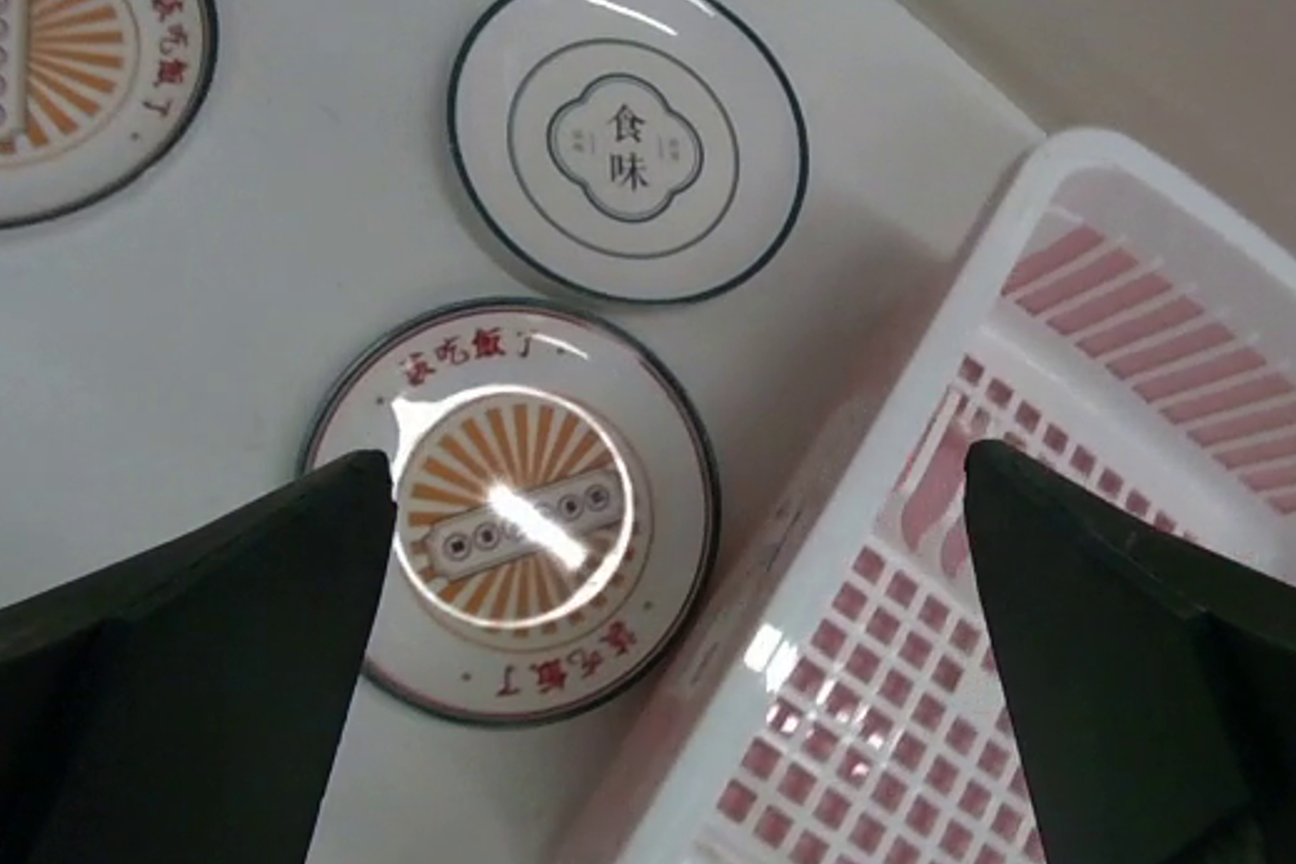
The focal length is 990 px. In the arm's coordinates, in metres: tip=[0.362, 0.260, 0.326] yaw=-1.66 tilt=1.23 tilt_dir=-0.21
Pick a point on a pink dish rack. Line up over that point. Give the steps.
Pink dish rack: at (820, 770)
Going straight down, the gripper lands at: (475, 603)
Gap right in the picture ≈ 0.151 m
Gap up in the picture ≈ -0.069 m
Picture right, in the arm's axes = (cos(yaw), sin(yaw)) = (cos(-1.66), sin(-1.66)) = (-0.089, -0.996)
Picture up, in the arm's axes = (-sin(yaw), cos(yaw)) = (0.996, -0.089)
Move = gap right × picture right + gap up × picture up = 0.151 × (-0.089, -0.996) + (-0.069) × (0.996, -0.089) = (-0.082, -0.144) m
Target = tip + move = (0.362, 0.260) + (-0.082, -0.144) = (0.280, 0.116) m
Length of the move = √((-0.082)² + (-0.144)²) = 0.166 m
Lined up before the move (within 0.02 m)? 0.166 ≥ 0.02, so no
